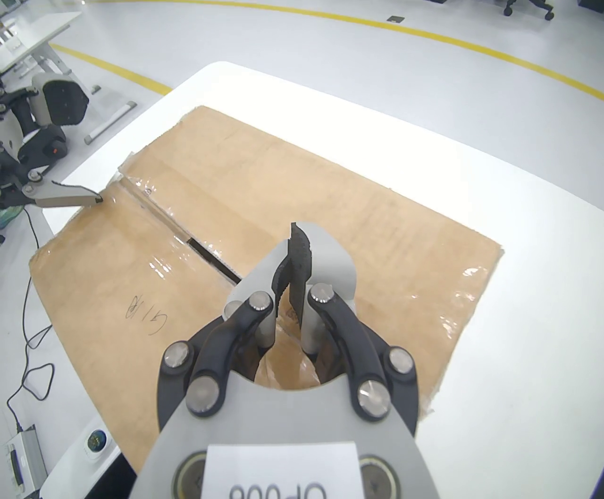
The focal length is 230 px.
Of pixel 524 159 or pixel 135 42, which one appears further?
pixel 135 42

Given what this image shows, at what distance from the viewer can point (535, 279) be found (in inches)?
10.28

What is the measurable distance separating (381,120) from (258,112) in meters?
0.254

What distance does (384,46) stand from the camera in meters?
1.512

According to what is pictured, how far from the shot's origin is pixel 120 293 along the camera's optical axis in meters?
0.160

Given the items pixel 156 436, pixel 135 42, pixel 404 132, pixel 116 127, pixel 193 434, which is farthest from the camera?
pixel 135 42

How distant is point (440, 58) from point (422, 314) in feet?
6.482

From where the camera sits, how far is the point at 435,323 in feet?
0.388

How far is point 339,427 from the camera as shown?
5.1 cm

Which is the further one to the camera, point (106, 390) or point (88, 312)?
point (88, 312)

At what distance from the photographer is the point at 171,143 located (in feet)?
0.739

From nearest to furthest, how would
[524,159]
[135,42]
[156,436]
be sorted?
[156,436] → [524,159] → [135,42]

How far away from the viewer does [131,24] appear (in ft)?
8.364

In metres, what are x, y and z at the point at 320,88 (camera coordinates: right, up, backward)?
(0.165, 0.978, -1.419)

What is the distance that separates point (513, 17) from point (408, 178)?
254.5 cm

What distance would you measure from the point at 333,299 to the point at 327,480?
50 millimetres

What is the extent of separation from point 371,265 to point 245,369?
0.094 metres

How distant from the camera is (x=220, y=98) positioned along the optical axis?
0.526 metres

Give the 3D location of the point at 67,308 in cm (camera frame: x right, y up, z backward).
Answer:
(-17.4, -5.2, -16.3)

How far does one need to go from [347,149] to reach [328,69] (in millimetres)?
1489

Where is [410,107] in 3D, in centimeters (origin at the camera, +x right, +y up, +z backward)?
(65.7, 75.7, -123.5)

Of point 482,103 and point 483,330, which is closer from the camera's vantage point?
point 483,330

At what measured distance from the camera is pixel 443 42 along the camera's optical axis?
56.80 inches
